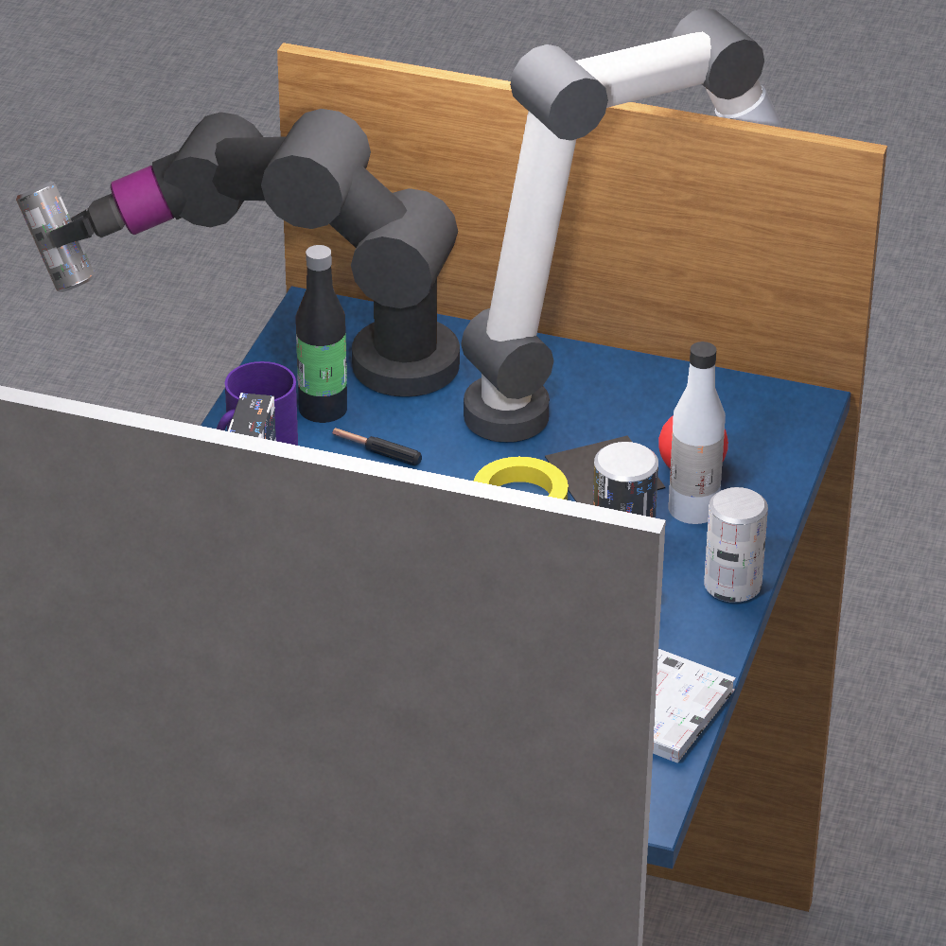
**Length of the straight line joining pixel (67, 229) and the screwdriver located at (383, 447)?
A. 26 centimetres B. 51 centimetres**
B.

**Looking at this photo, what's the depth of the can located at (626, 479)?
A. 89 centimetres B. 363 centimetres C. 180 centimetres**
B.

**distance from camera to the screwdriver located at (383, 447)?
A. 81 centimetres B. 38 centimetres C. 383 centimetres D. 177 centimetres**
C.

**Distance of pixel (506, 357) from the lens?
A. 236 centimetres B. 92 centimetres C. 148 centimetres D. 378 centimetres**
D.

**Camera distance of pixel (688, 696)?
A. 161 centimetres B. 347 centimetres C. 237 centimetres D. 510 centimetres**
B.

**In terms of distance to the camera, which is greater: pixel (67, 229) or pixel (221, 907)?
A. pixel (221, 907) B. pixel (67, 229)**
B.

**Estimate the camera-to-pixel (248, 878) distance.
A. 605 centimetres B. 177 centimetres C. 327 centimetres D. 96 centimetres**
C.

